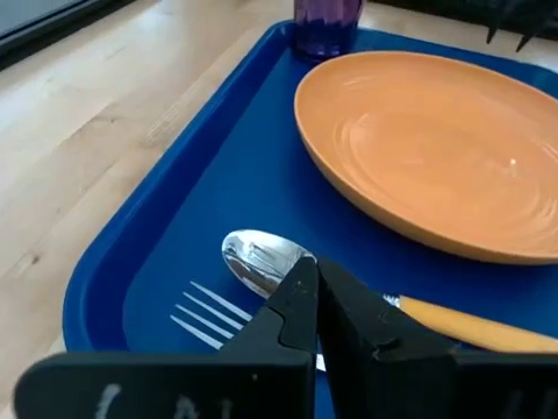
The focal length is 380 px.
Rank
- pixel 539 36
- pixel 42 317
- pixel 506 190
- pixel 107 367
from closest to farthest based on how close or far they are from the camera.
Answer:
pixel 107 367 < pixel 42 317 < pixel 506 190 < pixel 539 36

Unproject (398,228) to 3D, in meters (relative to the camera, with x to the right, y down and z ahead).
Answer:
(0.073, 0.012, 0.232)

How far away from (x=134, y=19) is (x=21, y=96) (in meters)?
0.197

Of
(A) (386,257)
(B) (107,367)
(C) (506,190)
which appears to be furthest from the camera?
(C) (506,190)

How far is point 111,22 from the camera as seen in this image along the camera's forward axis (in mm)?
447

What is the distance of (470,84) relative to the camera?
0.365 metres

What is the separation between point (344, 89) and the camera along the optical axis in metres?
0.351

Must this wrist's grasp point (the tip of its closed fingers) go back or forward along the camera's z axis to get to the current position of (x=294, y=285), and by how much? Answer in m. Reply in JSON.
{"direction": "back", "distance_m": 0.025}

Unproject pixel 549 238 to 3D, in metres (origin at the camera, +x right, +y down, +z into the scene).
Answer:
(0.180, 0.019, 0.248)

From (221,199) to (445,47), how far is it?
34.6cm

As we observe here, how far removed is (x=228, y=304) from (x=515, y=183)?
24.3cm

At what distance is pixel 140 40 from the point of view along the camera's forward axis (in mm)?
424

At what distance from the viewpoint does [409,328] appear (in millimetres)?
65

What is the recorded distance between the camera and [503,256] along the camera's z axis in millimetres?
212

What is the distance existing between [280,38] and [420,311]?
335 millimetres

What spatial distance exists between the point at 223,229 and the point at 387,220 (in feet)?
0.345

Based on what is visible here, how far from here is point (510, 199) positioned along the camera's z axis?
0.919 ft

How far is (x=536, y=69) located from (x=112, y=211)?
0.464 metres

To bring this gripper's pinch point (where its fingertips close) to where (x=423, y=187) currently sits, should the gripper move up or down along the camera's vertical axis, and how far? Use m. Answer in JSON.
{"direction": "up", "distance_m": 0.037}

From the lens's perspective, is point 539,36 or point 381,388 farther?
point 539,36

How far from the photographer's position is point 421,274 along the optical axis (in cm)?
24.0

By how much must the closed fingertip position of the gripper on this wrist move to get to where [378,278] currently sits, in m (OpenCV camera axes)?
(0.052, 0.023, 0.124)

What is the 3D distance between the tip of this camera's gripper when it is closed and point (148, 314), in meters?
0.128

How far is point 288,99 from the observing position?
0.369 meters

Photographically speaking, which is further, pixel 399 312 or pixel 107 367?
pixel 399 312

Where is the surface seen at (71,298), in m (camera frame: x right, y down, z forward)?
(-0.104, 0.045, 0.187)
